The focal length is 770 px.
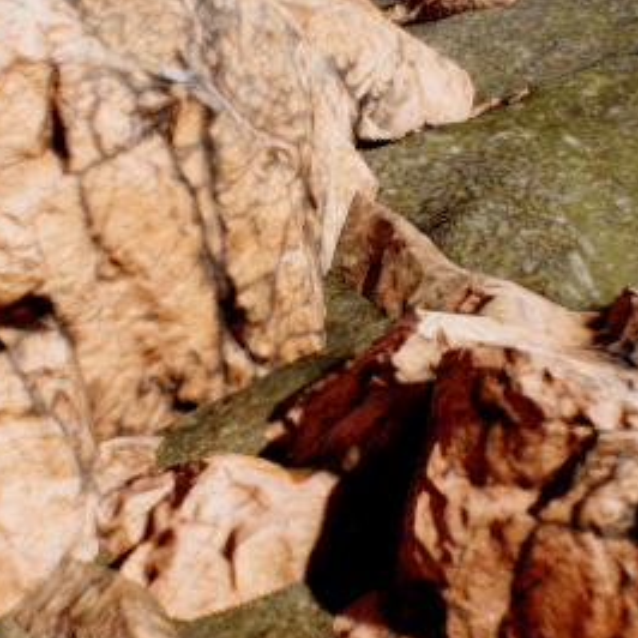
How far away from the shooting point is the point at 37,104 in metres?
22.2

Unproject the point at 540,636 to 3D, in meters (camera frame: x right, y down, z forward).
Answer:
(4.98, 6.92, 17.87)

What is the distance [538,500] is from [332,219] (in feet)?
70.7

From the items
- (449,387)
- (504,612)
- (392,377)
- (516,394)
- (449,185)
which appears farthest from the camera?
(449,185)

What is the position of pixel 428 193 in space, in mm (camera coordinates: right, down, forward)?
(6064, -7084, 41405)

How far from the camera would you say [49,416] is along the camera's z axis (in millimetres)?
22616

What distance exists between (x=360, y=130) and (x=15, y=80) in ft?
88.4

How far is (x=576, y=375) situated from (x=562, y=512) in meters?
3.79

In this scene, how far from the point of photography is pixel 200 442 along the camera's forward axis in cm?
2707

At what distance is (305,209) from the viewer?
1230 inches

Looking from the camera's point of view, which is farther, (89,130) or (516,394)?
(89,130)

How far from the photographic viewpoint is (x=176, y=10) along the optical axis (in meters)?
25.5

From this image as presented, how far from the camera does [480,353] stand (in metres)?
21.8

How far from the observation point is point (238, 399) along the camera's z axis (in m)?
29.5

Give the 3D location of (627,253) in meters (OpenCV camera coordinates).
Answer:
(15.51, -3.45, 37.71)

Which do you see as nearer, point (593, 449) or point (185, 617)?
point (593, 449)

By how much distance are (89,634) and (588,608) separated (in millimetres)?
11784

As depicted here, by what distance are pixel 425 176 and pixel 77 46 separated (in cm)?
2409

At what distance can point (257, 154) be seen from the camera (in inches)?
1068

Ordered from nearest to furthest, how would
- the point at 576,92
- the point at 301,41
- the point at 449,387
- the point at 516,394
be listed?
the point at 516,394, the point at 449,387, the point at 301,41, the point at 576,92

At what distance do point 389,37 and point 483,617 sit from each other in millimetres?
36955

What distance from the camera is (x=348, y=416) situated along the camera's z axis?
2548 centimetres

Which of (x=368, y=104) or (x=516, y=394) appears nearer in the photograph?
(x=516, y=394)
